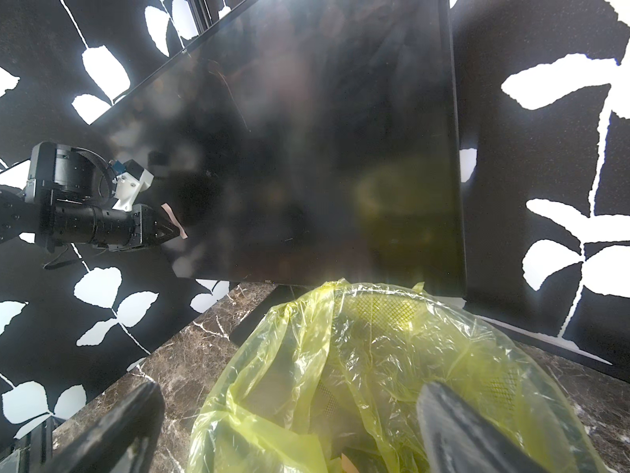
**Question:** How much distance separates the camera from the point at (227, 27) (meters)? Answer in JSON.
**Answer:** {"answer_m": 0.282}

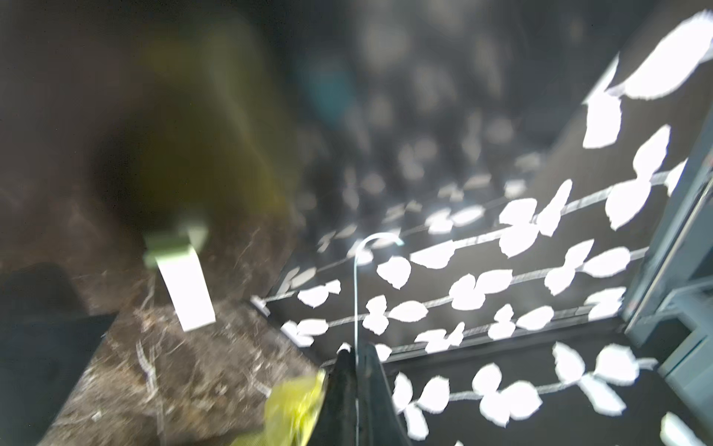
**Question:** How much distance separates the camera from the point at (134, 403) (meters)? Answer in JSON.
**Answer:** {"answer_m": 0.354}

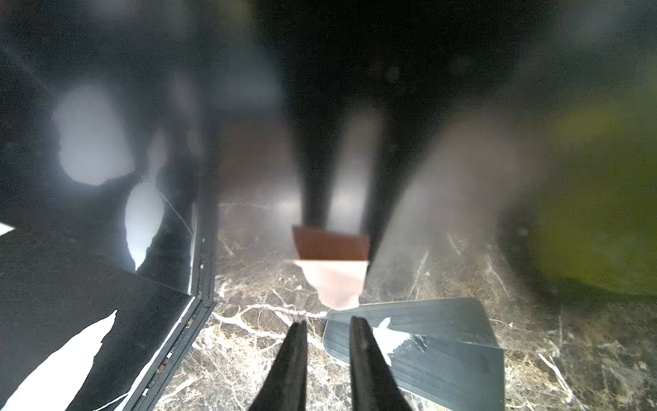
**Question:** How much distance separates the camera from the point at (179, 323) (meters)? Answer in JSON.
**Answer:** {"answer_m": 0.320}

